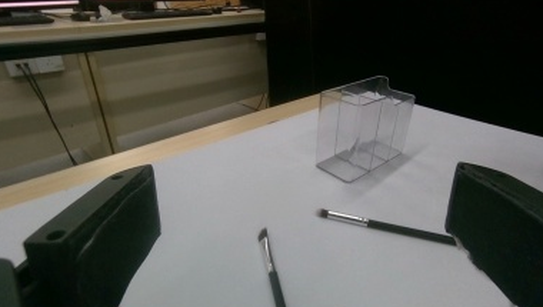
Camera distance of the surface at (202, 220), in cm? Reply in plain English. Seen from the camera, the surface at (202, 220) lies at a depth of 31.6 cm.
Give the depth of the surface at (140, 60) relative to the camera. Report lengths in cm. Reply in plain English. The distance between the lens and the surface at (140, 60) is 139.5 cm.
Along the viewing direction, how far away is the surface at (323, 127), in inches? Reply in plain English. From the viewpoint of this photo, the surface at (323, 127) is 14.8 in away.
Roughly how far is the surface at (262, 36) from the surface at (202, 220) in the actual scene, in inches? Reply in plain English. The real-world distance between the surface at (262, 36) and the surface at (202, 220) is approximately 64.0 in.
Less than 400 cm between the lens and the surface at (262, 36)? yes
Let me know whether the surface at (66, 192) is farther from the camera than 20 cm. yes
